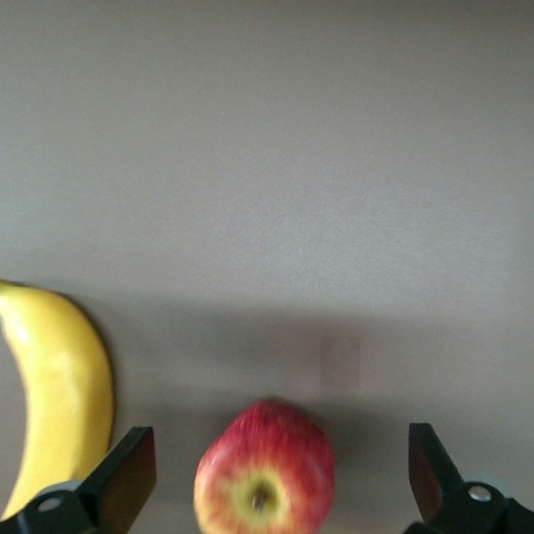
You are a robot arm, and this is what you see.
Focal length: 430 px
- Which way, left or right, is the wrong direction to pan the camera to centre the banana?
- right
- If I poke the right side of the apple, as seen in the image, does it move closer to the banana?
- yes
